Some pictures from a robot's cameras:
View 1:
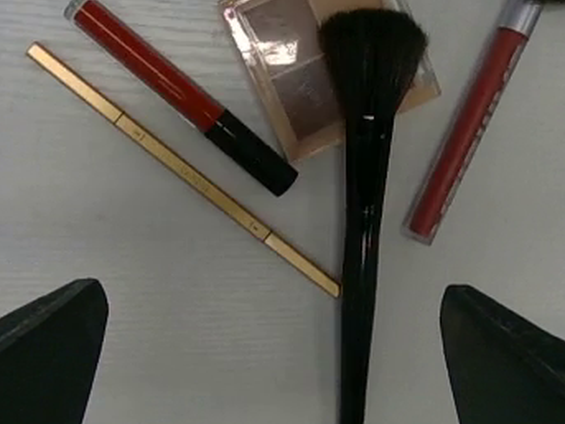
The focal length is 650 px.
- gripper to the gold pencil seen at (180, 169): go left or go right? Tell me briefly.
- Going by the photo, left.
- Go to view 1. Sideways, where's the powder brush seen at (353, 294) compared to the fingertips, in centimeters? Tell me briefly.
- Around 2.8 cm to the right.
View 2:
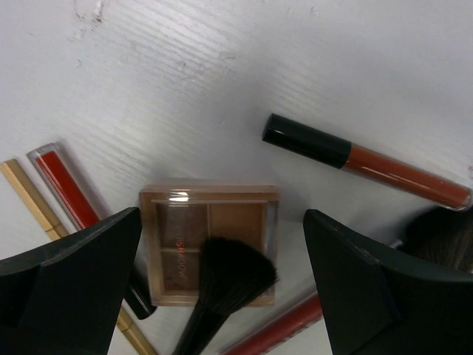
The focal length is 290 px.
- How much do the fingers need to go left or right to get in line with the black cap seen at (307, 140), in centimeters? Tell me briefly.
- 3.8 cm to the right, roughly.
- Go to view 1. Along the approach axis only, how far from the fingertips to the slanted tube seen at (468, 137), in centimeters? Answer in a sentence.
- That'd be 11.1 cm.
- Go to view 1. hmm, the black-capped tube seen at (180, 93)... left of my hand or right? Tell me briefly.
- Left, that's it.
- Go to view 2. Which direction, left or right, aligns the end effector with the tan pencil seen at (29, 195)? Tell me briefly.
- Left, no doubt.
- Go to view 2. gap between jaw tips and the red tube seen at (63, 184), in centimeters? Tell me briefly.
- 7.8 cm from the fingertips.
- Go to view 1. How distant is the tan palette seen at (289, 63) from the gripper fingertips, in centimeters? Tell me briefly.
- Close to 12.5 cm.
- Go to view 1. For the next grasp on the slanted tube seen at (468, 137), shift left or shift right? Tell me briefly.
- Should be right.
